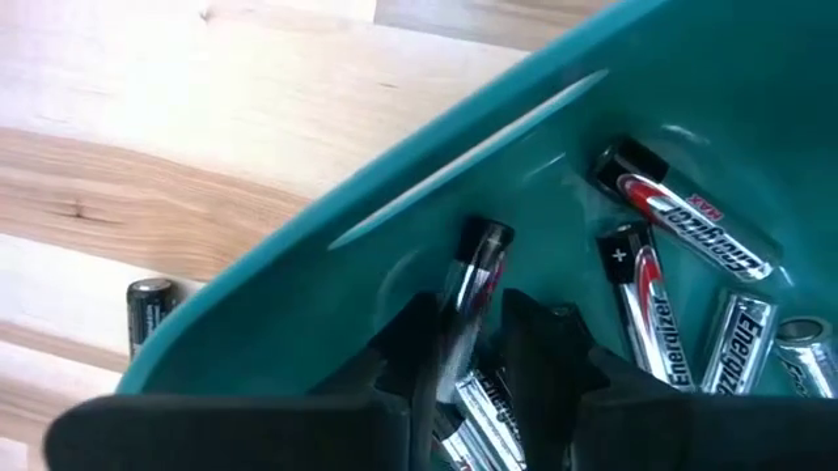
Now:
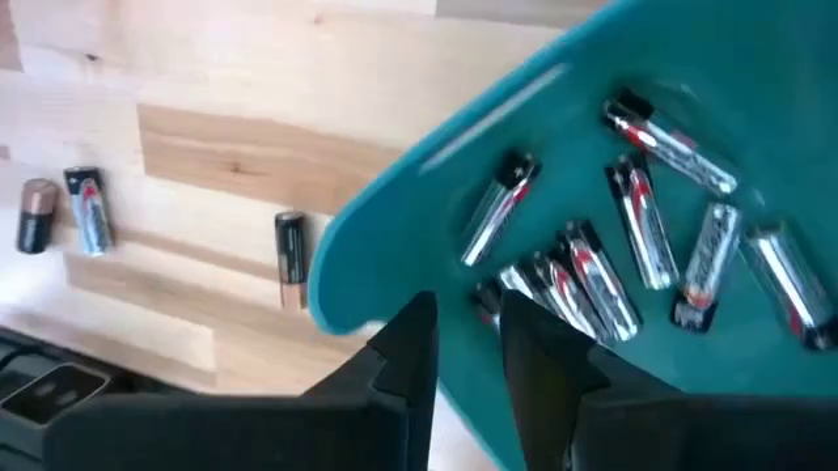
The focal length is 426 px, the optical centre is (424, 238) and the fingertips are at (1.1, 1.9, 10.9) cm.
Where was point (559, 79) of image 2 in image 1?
[546, 118]
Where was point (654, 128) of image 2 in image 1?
[667, 192]
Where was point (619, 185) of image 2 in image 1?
[620, 265]
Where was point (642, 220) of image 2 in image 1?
[649, 313]
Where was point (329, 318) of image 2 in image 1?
out of view
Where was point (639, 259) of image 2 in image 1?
[645, 365]
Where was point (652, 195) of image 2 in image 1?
[662, 281]
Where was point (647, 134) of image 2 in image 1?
[658, 198]
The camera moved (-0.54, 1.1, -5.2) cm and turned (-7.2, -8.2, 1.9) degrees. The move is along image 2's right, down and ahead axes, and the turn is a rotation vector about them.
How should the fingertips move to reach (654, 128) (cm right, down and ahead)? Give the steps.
In image 1: (667, 192)
Lens distortion: small
Corrected for the turn = (667, 192) rotated by (7.2, 8.2, -1.9) degrees = (760, 119)
Disparity in x = 760 − 654 = 106 px
Pixels from centre = 760 − 424 = 336 px
Depth = (focal length × move right − pixels from centre × move ahead) / disparity = (426 × (-0.54) − 336 × (-5.2)) / 106 = (-230.04 − (-1747.2)) / 106 = 1517.16 / 106 = 14.3 cm
Right of the camera = (x − centre x) × depth / focal length = (654 − 424) × 14.3 / 426 = 7.7 cm
Down from the camera = (y − centre y) × depth / focal length = (128 − 238) × 14.3 / 426 = -3.7 cm
Offset = (right, down, depth) − fingertips = (7.7, -3.7, 14.3) − (1.1, 1.9, 10.9) = (6.6, -5.6, 3.4) cm
Is that point where the fingertips would close? no
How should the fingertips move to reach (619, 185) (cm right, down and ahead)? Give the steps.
In image 1: (620, 265)
Lens distortion: small
Corrected for the turn = (620, 265) rotated by (7.2, 8.2, -1.9) degrees = (700, 203)
Disparity in x = 700 − 619 = 81 px
Pixels from centre = 700 − 424 = 276 px
Depth = (focal length × move right − pixels from centre × move ahead) / disparity = (426 × (-0.54) − 276 × (-5.2)) / 81 = (-230.04 − (-1435.2)) / 81 = 1205.16 / 81 = 14.9 cm
Right of the camera = (x − centre x) × depth / focal length = (619 − 424) × 14.9 / 426 = 6.8 cm
Down from the camera = (y − centre y) × depth / focal length = (185 − 238) × 14.9 / 426 = -1.9 cm
Offset = (right, down, depth) − fingertips = (6.8, -1.9, 14.9) − (1.1, 1.9, 10.9) = (5.7, -3.8, 4.0) cm
Is that point where the fingertips would close? no
